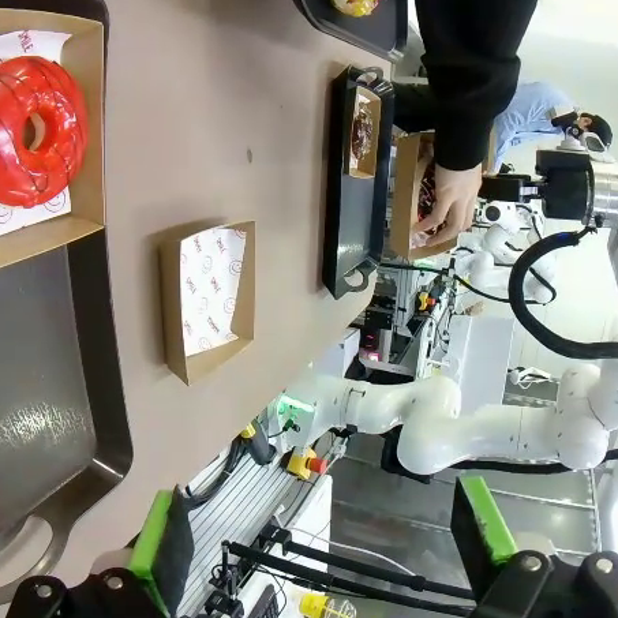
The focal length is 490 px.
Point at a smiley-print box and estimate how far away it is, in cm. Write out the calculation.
Location: (202, 259)
Endpoints: (207, 225), (207, 373)
Size in the image = 373 - 225 = 148 px
True size ≈ 15.4 cm
Depth = focal length × true size / size in the image = 490 × 15.4 / 148 = 51.0 cm
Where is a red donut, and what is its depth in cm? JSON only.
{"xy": [26, 94], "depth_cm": 21.8}
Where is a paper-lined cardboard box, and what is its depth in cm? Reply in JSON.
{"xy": [412, 156], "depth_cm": 53.0}
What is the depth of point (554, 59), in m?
3.567
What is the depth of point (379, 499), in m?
4.303
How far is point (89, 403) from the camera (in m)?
0.373
